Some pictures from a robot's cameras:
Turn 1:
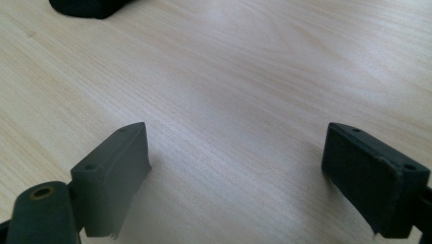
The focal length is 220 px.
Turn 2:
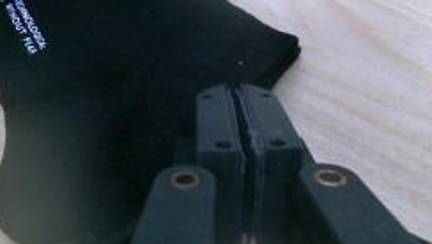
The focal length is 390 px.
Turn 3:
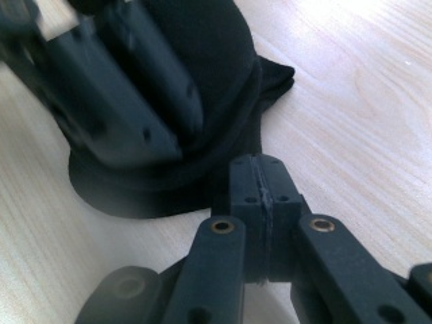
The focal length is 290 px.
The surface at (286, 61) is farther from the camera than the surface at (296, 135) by 23 millimeters.
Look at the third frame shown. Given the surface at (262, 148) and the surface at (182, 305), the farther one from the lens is the surface at (262, 148).
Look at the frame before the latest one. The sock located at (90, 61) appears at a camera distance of 125 millimeters.
